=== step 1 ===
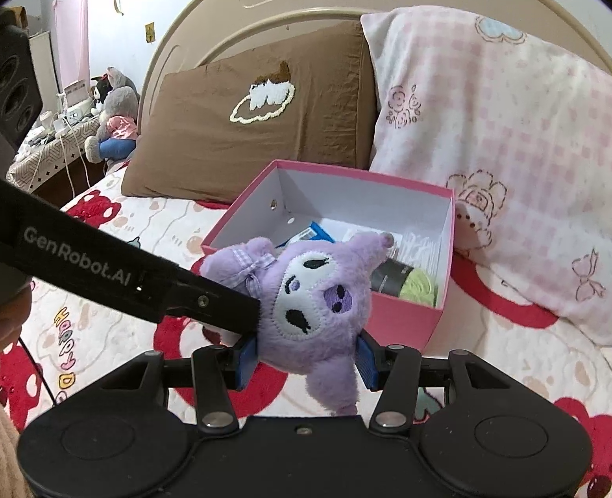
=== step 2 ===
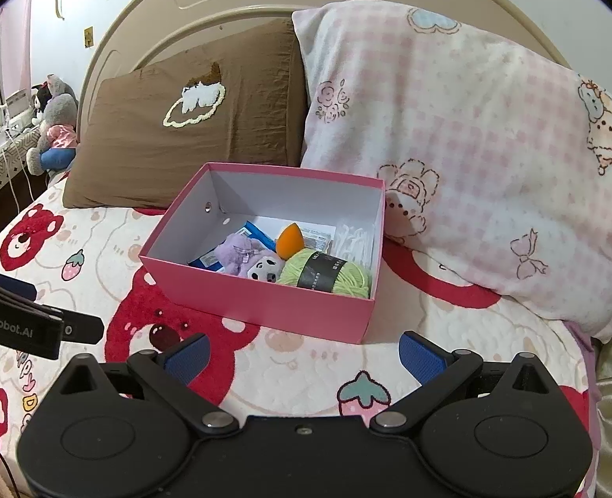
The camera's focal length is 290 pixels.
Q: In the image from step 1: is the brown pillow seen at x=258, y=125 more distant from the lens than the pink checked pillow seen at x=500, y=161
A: yes
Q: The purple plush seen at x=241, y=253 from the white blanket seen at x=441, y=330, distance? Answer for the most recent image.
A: 289 millimeters
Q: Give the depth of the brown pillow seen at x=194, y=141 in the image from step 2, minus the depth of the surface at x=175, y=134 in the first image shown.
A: -119 millimeters
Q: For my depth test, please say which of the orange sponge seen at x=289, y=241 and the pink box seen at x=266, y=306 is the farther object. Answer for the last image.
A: the orange sponge
